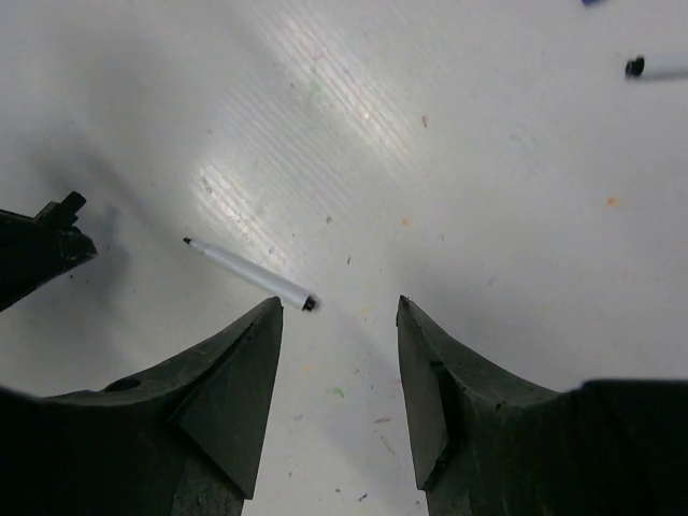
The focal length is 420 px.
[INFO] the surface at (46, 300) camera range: 27.4 cm
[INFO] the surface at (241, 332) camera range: 11.0 cm
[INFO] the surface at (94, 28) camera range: 25.0 cm
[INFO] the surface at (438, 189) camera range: 23.3 cm
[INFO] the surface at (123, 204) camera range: 26.0 cm
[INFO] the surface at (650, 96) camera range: 21.3 cm
